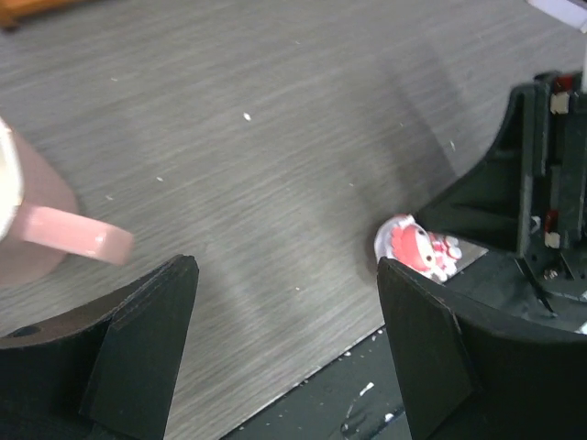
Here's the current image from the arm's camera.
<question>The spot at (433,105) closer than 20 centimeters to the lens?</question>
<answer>no</answer>
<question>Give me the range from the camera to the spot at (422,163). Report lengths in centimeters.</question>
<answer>31.1 centimeters</answer>
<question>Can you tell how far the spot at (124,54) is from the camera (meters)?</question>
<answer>0.255 meters</answer>
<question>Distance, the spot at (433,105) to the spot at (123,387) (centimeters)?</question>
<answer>32.6 centimeters</answer>
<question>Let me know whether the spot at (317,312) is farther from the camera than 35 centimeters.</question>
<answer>no</answer>
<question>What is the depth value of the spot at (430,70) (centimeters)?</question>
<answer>33.0 centimeters</answer>
